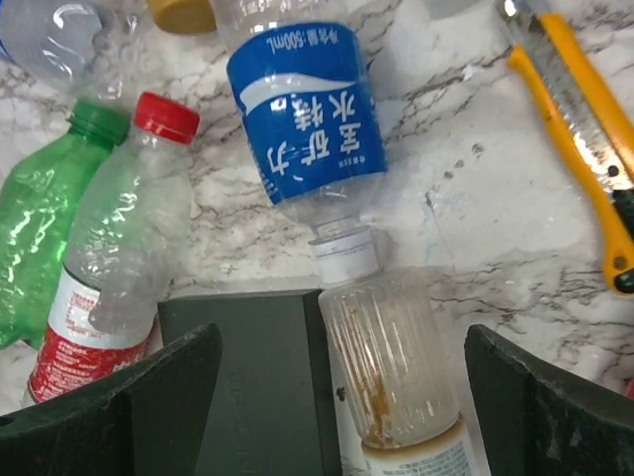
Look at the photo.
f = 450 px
Operator: Which word wrongly describes where the green bottle located at (45, 187) is relative to the blue-labelled bottle located at (298, 73), right or left?
Robot: Right
Operator: If the screen darkens row by row starting at the bottom, which of the blue-labelled bottle located at (298, 73) or the green bottle located at (45, 187) goes dark first?
Robot: The green bottle
Operator: If this photo were printed on thin paper and held up to a light, would the blue-labelled bottle located at (298, 73) look to the right or left of the green bottle located at (45, 187) when seen from the back?
Robot: Left
